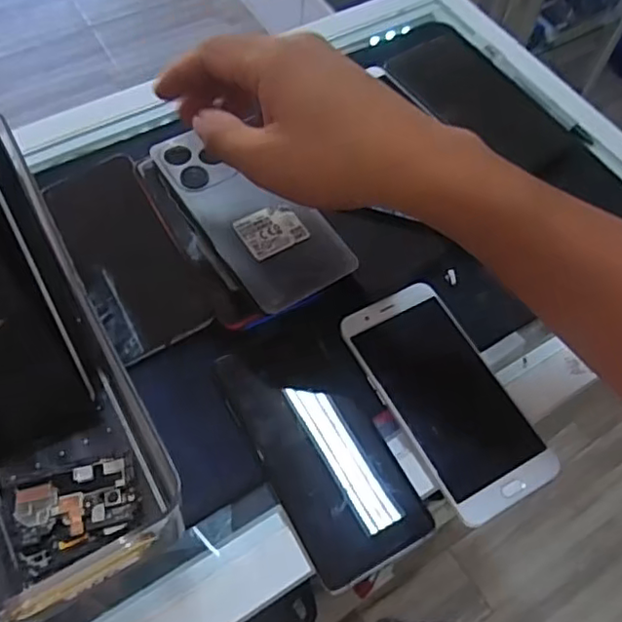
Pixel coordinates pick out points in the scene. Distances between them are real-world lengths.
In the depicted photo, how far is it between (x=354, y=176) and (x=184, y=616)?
248mm

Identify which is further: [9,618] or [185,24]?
[185,24]

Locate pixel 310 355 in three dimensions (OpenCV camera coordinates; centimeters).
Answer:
(0.0, 2.9, 40.5)

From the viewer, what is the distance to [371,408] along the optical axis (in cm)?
38.9

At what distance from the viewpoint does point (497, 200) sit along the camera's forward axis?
29.4 cm

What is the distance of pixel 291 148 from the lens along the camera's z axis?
29.7 cm

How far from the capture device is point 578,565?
1.338m

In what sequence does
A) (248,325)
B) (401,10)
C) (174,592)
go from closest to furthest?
(174,592) → (248,325) → (401,10)

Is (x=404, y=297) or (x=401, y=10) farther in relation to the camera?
(x=401, y=10)

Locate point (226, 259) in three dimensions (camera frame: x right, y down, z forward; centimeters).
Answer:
(-5.4, -3.3, 39.8)

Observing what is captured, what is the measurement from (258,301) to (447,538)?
44.65 inches

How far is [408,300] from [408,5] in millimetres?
341

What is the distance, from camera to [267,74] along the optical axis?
0.295 meters

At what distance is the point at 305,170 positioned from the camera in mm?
301

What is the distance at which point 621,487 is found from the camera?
1.353m

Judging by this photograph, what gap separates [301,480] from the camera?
36.5 cm

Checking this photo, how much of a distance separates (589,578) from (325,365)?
1.226 m

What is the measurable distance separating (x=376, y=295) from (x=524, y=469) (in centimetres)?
14.3

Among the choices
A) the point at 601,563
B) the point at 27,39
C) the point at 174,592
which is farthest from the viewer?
the point at 27,39

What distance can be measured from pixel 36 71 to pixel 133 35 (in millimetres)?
333

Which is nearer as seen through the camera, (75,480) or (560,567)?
(75,480)

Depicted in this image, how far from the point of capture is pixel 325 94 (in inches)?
11.40

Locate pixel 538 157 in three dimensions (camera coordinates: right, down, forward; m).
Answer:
(0.185, -0.124, 0.501)
